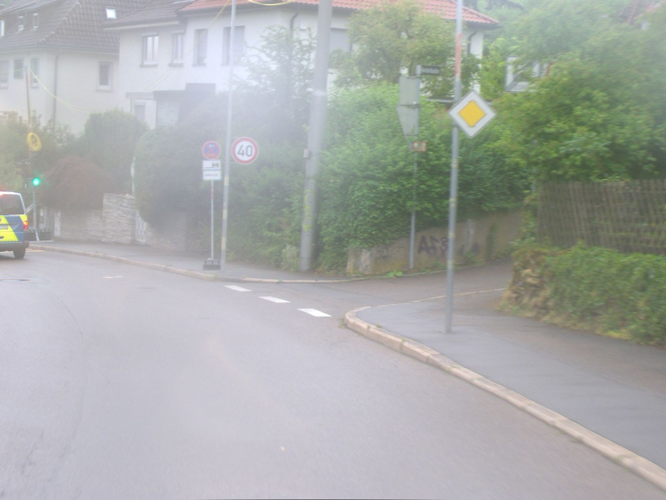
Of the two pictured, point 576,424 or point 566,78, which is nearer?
point 576,424

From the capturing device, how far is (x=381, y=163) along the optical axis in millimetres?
29398

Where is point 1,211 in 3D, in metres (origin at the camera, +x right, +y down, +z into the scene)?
(-9.25, -1.08, 39.67)

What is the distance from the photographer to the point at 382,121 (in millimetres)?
30243

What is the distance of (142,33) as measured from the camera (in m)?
60.5

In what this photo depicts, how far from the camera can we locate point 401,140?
1179 inches

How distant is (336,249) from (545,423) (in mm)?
20939

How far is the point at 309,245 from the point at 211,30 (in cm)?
2350

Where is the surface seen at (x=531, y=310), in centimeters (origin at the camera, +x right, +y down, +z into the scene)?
(280, 85, 2017)

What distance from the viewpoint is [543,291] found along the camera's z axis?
65.3 feet

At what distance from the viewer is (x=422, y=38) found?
4371 cm

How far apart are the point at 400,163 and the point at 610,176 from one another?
991cm

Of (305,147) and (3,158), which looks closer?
(305,147)

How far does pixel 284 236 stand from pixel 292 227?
0.29m

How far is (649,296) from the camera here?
16.3 meters

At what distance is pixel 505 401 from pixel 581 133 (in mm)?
8693

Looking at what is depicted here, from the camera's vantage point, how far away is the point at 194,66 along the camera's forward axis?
183ft

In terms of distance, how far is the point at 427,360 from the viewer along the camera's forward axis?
49.0 feet

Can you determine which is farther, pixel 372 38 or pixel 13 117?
pixel 13 117

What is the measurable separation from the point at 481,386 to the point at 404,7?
1313 inches

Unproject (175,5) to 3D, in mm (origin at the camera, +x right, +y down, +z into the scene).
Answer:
(-6534, -10071, 58994)

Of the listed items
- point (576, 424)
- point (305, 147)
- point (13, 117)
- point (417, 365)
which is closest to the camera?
point (576, 424)

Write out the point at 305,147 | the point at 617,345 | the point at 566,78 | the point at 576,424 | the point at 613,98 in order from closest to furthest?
1. the point at 576,424
2. the point at 617,345
3. the point at 613,98
4. the point at 566,78
5. the point at 305,147
